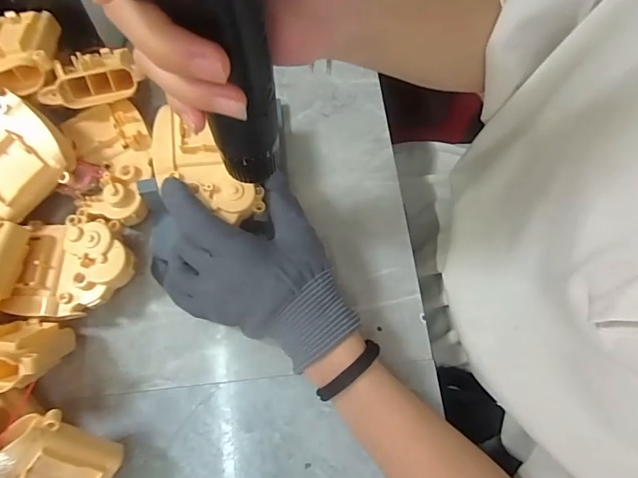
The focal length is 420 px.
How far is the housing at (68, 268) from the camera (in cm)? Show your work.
Edge pixels: (1, 309), (134, 255)
Actual size ≈ 10.6 cm
Apparent size = √((134 − 1)² + (309 − 255)²) = 144 px
Distance from the camera = focal length × actual size ÷ apparent size = 420 × 10.6 ÷ 144 = 30.9 cm
